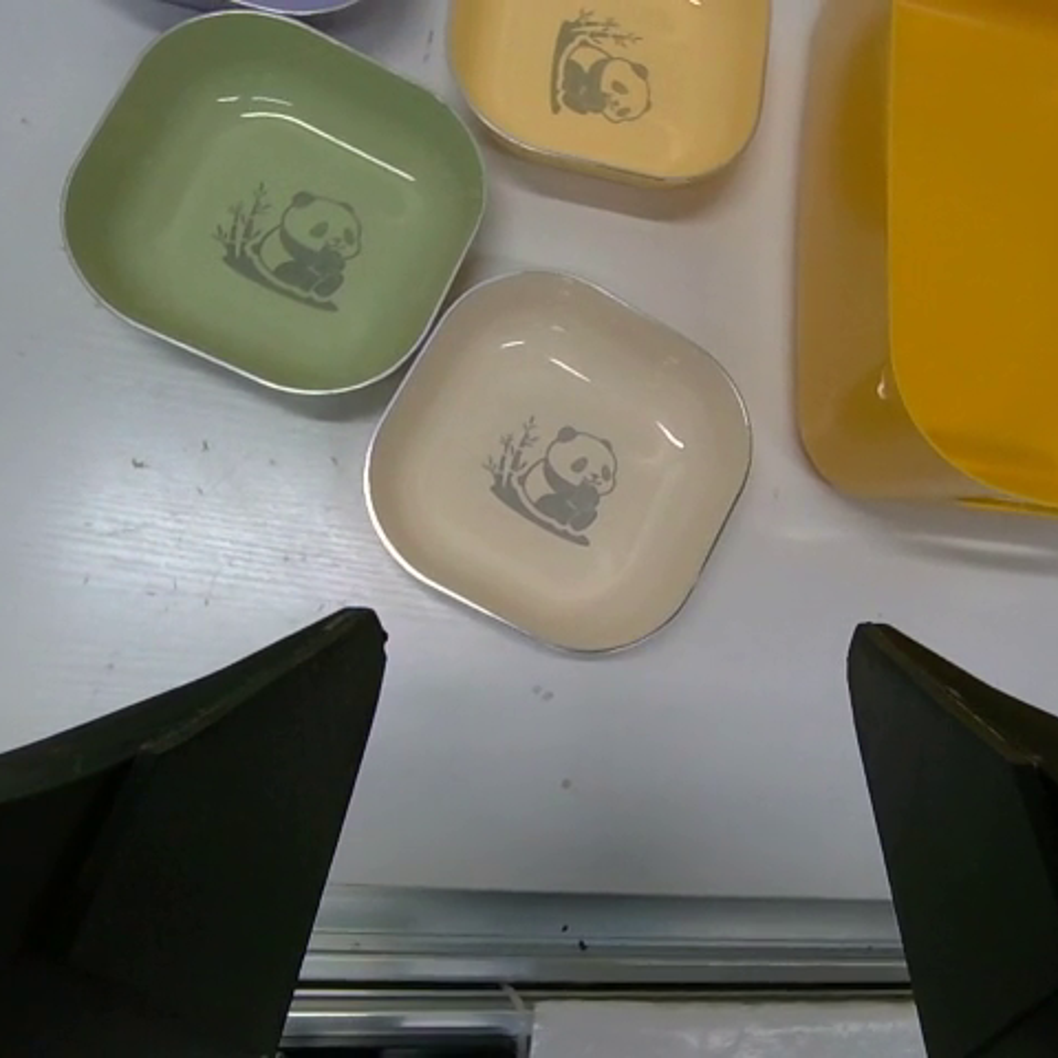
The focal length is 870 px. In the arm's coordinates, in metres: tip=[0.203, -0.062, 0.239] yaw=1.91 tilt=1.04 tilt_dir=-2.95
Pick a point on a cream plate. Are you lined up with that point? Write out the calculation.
Cream plate: pixel (560, 459)
Going straight down, the gripper lands at: (497, 648)
Gap right in the image ≈ 0.026 m
Gap up in the image ≈ 0.084 m
Image right, in the arm's axes = (cos(yaw), sin(yaw)) = (cos(1.91), sin(1.91)) = (-0.333, 0.943)
Image up, in the arm's axes = (-sin(yaw), cos(yaw)) = (-0.943, -0.333)
Move = gap right × image right + gap up × image up = 0.026 × (-0.333, 0.943) + 0.084 × (-0.943, -0.333) = (-0.088, -0.003) m
Goal = tip + move = (0.203, -0.062) + (-0.088, -0.003) = (0.115, -0.065) m
Length of the move = √((-0.088)² + (-0.003)²) = 0.088 m
Lined up (within 0.02 m)? 0.088 ≥ 0.02, so no
